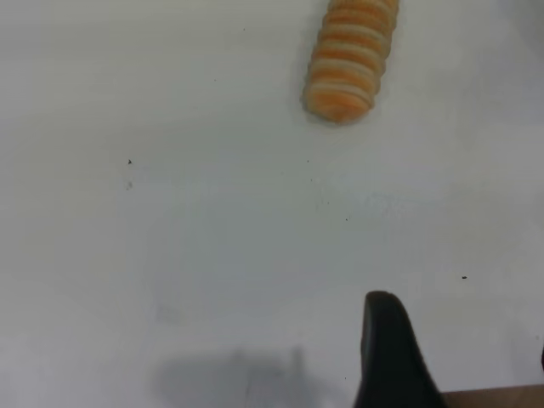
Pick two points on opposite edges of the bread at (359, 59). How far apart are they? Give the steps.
True size ~ 6.5 cm
Edges: (314, 47), (385, 66)
Size in the image = sqrt((385 - 314)**2 + (66 - 47)**2) = 73 px
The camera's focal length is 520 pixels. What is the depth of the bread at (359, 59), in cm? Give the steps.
Depth = focal length * true size / size in the image = 520 * 6.5 / 73 = 46.3 cm
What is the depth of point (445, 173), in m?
0.460
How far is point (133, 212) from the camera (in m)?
0.439
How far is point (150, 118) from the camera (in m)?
0.463
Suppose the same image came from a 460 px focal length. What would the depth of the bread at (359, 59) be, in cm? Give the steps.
Depth = focal length * true size / size in the image = 460 * 6.5 / 73 = 41.0 cm
